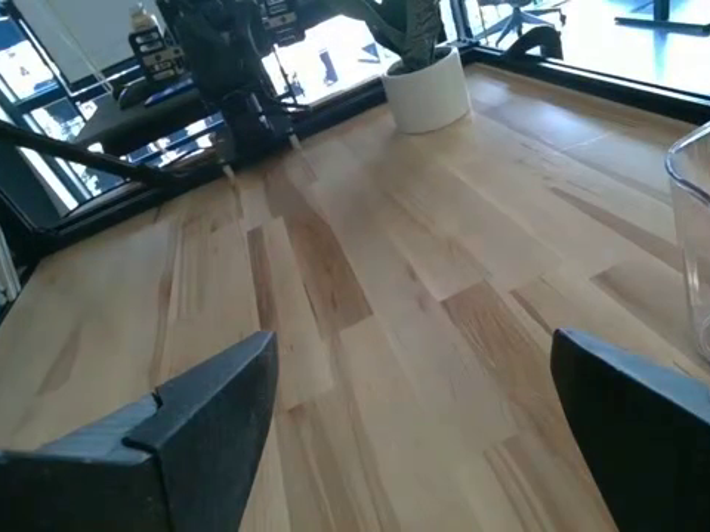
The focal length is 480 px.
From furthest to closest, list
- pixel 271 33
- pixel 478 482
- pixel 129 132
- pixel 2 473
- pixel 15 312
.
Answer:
pixel 129 132
pixel 15 312
pixel 271 33
pixel 478 482
pixel 2 473

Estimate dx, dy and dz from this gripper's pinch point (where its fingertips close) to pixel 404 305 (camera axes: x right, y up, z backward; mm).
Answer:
(22, -10, -245)

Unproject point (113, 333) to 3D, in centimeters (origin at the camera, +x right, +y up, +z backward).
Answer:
(-23.5, -6.6, -47.4)

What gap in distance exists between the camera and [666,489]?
0.07 metres

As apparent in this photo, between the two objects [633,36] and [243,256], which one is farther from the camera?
[633,36]

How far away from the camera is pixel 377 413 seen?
0.936 ft

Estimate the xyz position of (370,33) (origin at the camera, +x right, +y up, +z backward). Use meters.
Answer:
(0.018, 0.269, -0.553)

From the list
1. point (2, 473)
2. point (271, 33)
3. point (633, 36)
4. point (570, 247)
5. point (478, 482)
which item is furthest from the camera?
point (633, 36)

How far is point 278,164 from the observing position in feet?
2.27

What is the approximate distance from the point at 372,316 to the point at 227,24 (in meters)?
0.37

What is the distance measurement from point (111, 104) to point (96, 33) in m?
2.09

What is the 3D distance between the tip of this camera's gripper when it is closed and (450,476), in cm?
16.0

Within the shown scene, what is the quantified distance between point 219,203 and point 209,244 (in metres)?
0.11

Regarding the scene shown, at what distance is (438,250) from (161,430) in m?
0.34

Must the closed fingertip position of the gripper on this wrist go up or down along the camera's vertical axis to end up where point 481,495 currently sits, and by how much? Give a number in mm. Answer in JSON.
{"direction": "down", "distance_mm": 91}

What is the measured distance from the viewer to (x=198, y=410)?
6.9 centimetres

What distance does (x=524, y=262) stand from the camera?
1.126 ft

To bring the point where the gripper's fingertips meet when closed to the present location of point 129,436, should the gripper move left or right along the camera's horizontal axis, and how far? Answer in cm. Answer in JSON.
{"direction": "left", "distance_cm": 4.3}

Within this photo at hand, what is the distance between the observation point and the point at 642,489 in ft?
0.24

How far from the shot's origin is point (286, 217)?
0.54 meters

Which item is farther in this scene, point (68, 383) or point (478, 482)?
point (68, 383)

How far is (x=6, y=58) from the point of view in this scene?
3142mm

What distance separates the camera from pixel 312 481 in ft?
0.87

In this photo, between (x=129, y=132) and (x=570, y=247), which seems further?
(x=129, y=132)

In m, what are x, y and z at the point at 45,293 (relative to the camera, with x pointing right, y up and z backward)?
(-0.391, -0.035, -0.616)

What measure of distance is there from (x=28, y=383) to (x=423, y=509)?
406 millimetres

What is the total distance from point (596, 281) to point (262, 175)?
1.619ft
